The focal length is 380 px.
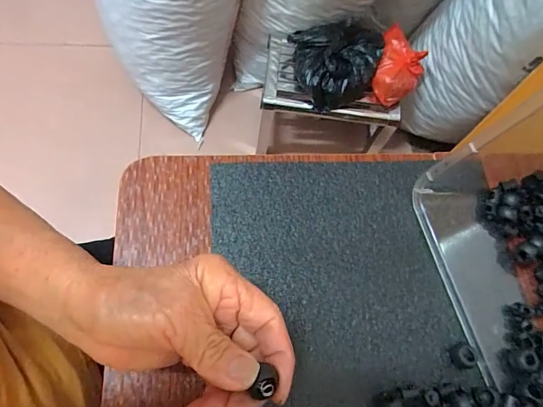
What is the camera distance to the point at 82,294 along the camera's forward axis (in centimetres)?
20.2

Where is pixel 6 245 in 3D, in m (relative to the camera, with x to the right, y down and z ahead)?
(-0.163, 0.026, 0.233)

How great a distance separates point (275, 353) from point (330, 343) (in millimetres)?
86

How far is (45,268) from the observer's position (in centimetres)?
21.8

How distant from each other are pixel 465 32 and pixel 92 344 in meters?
0.745

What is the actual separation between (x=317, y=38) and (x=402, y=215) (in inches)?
21.47

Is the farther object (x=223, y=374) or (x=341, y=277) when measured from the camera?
(x=341, y=277)

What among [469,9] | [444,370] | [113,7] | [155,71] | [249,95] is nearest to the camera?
[444,370]

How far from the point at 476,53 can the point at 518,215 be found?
45.4 centimetres

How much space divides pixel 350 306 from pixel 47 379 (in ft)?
0.765

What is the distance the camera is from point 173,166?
326 millimetres

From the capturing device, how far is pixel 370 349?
27.8cm

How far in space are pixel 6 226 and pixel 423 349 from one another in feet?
0.994

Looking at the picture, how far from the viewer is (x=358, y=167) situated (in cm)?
33.6

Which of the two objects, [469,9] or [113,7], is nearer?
[469,9]

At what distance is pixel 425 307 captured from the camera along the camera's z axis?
11.63 inches

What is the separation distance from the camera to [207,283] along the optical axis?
0.682 feet

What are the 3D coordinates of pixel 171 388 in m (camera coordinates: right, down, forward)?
(-0.069, 0.128, 0.262)

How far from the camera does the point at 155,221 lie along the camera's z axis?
1.008 feet

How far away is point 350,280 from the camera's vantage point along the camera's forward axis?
29.6cm

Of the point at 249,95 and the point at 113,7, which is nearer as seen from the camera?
the point at 113,7

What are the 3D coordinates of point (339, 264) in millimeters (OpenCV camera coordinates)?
(54, 48, 299)

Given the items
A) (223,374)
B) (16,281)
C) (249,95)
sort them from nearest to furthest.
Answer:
(223,374) → (16,281) → (249,95)
